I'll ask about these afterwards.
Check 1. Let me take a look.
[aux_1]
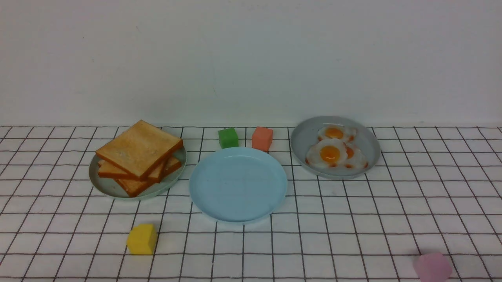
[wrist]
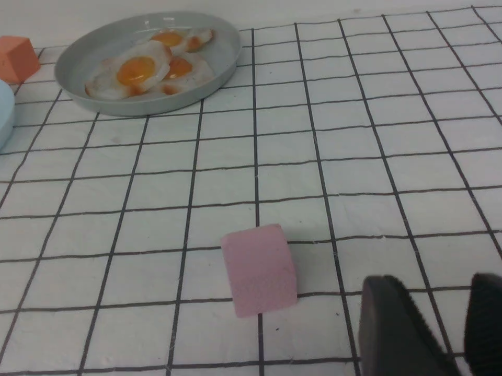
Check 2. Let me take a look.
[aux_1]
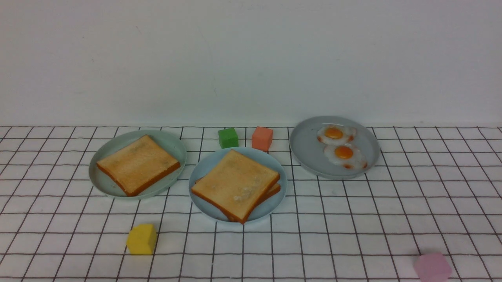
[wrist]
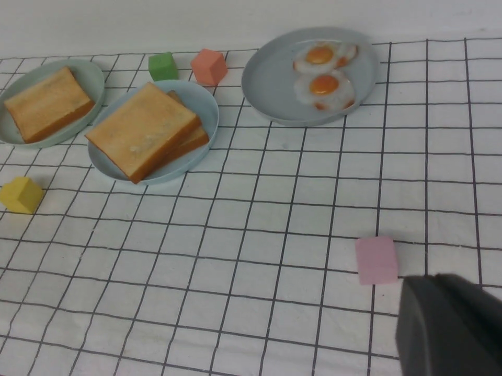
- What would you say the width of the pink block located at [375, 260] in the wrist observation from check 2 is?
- Edge to edge, the pink block located at [375, 260] in the wrist observation from check 2 spans 1.5 in.
